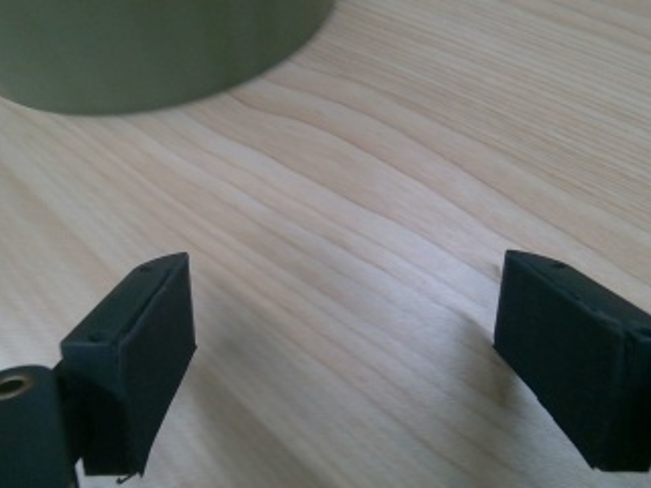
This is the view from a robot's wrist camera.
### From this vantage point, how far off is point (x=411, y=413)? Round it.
10 cm, roughly.

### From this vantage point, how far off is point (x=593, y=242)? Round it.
12 cm, roughly.

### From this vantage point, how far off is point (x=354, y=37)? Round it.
17 cm, roughly.

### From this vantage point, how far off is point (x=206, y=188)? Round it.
13 cm, roughly.

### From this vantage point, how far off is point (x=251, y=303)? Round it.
11 cm, roughly.

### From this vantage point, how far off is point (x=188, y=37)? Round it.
13 cm, roughly.

